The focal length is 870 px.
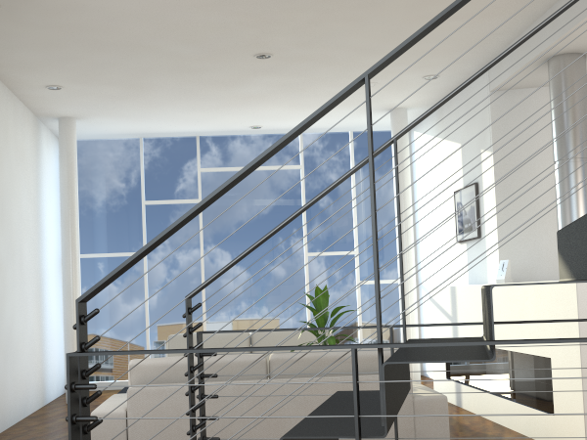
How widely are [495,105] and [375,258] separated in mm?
4456

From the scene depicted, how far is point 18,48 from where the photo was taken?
5.30 metres

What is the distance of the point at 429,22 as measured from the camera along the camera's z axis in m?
2.00

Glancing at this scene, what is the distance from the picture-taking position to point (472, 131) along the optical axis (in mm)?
6609

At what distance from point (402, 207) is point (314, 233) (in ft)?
4.08

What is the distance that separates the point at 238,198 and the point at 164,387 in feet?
15.5

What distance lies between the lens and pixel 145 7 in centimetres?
468

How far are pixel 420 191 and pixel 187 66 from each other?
313 cm

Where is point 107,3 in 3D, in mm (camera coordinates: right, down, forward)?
(-986, -1144, 4594)

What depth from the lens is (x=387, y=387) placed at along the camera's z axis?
2.03 metres

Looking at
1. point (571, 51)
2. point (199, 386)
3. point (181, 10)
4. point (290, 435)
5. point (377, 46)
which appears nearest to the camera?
point (290, 435)

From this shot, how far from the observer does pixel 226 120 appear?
776 cm

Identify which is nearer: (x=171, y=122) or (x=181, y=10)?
(x=181, y=10)

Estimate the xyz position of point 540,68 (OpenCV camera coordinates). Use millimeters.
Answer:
(1571, -960, 5612)

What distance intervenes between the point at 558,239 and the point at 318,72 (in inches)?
146

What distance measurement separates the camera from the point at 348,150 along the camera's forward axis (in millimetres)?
8581

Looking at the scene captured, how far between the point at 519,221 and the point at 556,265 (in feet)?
1.28

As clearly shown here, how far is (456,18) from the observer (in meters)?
5.14

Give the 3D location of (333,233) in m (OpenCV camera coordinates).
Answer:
(0.39, 0.13, 8.49)

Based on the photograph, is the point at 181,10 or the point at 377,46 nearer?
the point at 181,10

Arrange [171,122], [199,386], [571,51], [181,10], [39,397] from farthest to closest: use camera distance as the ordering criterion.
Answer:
[171,122] → [39,397] → [571,51] → [181,10] → [199,386]

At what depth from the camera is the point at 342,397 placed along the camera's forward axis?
2707 mm

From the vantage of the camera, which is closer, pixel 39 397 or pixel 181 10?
pixel 181 10
